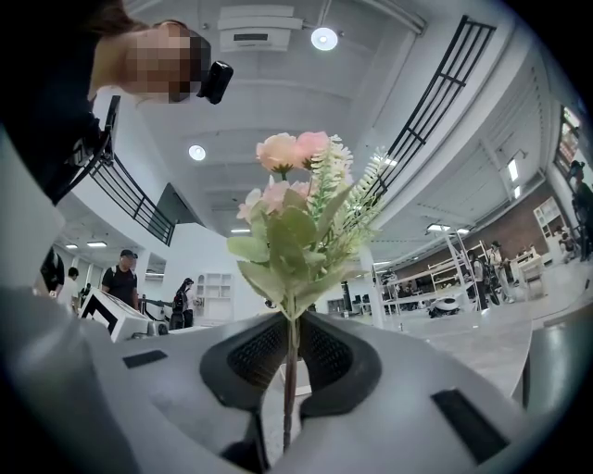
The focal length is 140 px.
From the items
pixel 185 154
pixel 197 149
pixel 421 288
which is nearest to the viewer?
pixel 197 149

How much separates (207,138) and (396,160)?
555.0 centimetres

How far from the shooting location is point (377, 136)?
300.8cm

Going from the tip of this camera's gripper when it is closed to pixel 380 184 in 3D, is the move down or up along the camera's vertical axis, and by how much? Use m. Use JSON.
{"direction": "up", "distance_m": 1.357}

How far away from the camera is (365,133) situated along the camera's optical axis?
3192 millimetres

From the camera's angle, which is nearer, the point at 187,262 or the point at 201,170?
the point at 187,262

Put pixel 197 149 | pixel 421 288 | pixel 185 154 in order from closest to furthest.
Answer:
pixel 197 149 < pixel 185 154 < pixel 421 288

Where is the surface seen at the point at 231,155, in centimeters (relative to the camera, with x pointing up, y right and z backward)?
(318.4, -243.1, -442.3)

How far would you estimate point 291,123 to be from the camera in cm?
365.5

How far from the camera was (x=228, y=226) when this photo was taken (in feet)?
26.861

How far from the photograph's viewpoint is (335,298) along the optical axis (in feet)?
19.190

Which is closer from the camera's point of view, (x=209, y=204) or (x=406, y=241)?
(x=406, y=241)

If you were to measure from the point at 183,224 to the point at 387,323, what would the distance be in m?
6.469

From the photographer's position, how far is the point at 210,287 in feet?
10.322

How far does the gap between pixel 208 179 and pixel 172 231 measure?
2.738 m

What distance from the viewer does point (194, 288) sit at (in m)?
3.027

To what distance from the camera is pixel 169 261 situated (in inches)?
130.08

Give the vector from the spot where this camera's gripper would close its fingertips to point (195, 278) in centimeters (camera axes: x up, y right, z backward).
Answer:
(-90.5, -268.0, -305.2)

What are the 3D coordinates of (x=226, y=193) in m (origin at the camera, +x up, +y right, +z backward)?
(2.291, -3.292, -5.949)

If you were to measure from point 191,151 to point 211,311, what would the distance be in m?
4.373

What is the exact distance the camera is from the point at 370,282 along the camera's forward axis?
308.9cm

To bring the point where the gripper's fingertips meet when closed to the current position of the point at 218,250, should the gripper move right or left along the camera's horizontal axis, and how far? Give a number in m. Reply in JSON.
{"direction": "left", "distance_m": 2.204}

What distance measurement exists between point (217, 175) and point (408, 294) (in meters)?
10.071

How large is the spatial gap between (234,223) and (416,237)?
8.835m

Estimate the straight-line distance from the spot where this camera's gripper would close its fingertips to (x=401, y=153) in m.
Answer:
3.440

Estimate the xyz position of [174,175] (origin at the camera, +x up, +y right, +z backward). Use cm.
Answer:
(229.1, -420.2, -363.4)

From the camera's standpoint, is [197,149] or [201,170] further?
[201,170]
